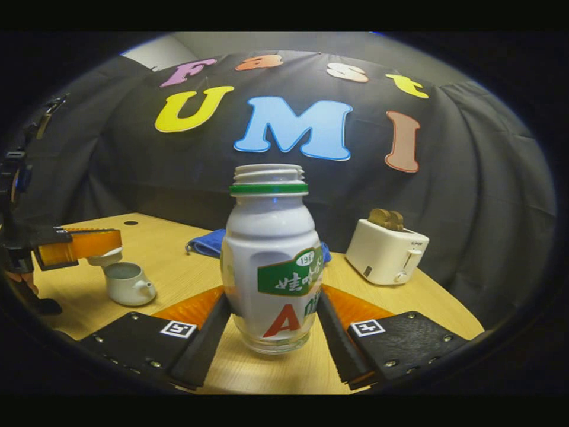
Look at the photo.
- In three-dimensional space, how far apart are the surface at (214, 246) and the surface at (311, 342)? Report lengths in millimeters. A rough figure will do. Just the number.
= 321
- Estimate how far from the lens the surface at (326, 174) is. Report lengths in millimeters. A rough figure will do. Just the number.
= 529
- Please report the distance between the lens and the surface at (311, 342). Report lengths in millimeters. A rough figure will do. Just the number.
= 163
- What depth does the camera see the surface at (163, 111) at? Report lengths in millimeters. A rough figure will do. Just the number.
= 492
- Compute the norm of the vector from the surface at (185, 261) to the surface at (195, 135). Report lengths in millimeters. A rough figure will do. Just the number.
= 501
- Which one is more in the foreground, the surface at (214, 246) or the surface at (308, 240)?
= surface at (308, 240)
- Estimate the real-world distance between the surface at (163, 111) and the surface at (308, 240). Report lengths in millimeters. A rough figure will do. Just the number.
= 837
